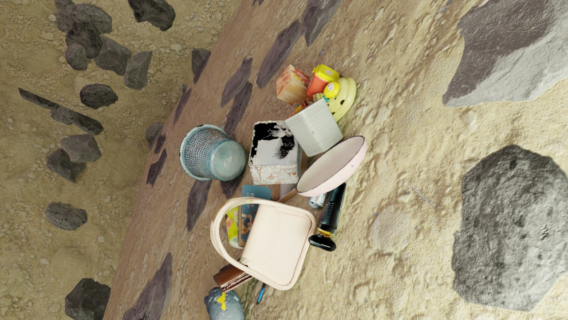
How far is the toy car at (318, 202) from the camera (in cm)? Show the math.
Opposite edges: (307, 201), (325, 201)
Real size ≈ 4.2 cm
Size in pixels = 325 − 307 = 18 px
Focal length ≈ 410 px
Distance from the camera = focal length × real size ÷ size in pixels = 410 × 4.2 ÷ 18 = 95.7 cm
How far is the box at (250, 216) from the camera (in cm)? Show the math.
Opposite edges: (252, 185), (244, 242)
Real size ≈ 16.1 cm
Size in pixels = √((252 − 244)² + (242 − 185)²) = 58 px
Distance from the camera = focal length × real size ÷ size in pixels = 410 × 16.1 ÷ 58 = 113.8 cm
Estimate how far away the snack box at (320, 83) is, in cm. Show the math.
Opposite edges: (307, 94), (335, 70)
Real size ≈ 10.3 cm
Size in pixels = √((335 − 307)² + (94 − 70)²) = 37 px
Distance from the camera = focal length × real size ÷ size in pixels = 410 × 10.3 ÷ 37 = 114.1 cm
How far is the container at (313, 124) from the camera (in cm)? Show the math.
Opposite edges: (303, 109), (328, 150)
Real size ≈ 11.9 cm
Size in pixels = √((328 − 303)² + (150 − 109)²) = 48 px
Distance from the camera = focal length × real size ÷ size in pixels = 410 × 11.9 ÷ 48 = 101.6 cm
